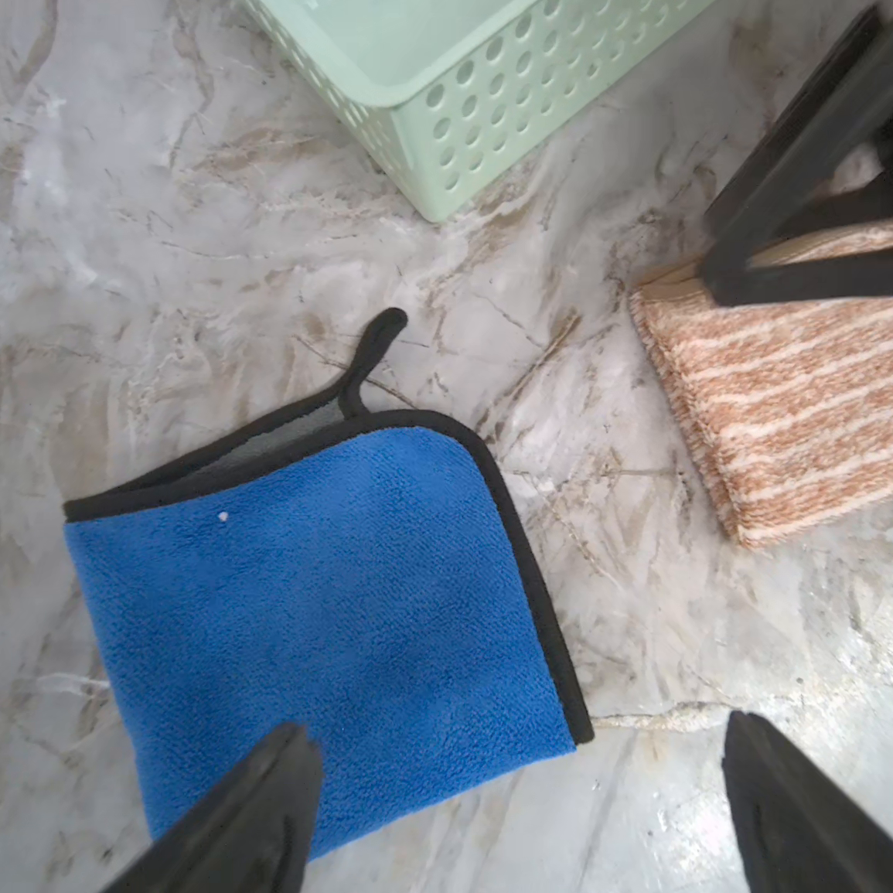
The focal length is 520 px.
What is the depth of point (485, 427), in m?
0.24
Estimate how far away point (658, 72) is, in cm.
27.4
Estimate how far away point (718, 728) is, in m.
0.21
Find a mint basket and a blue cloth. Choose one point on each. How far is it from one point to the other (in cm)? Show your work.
Mint basket: pixel (510, 86), depth ~ 21.0 cm
Blue cloth: pixel (333, 611), depth ~ 20.1 cm
Offset in the image plane ~ 20.8 cm
Depth offset = 21.0 - 20.1 = 0.9 cm
Total distance = sqrt(offset in the image plane**2 + depth offset**2) = sqrt(20.8**2 + 0.9**2) = 20.8 cm
